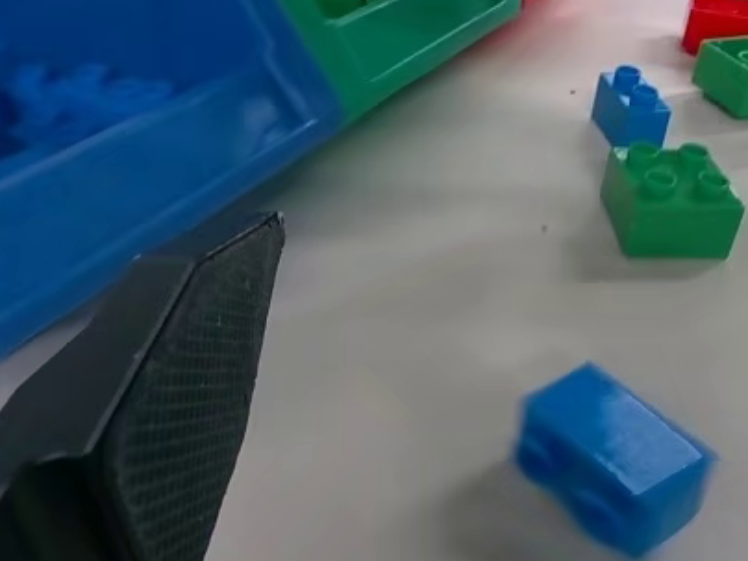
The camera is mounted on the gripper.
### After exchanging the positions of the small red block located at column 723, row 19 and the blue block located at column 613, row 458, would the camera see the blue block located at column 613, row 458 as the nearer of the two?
no

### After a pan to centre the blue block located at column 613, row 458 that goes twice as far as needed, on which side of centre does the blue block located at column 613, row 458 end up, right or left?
left

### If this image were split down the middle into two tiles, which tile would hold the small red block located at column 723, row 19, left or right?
right

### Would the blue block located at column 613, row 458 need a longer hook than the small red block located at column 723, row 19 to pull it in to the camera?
no

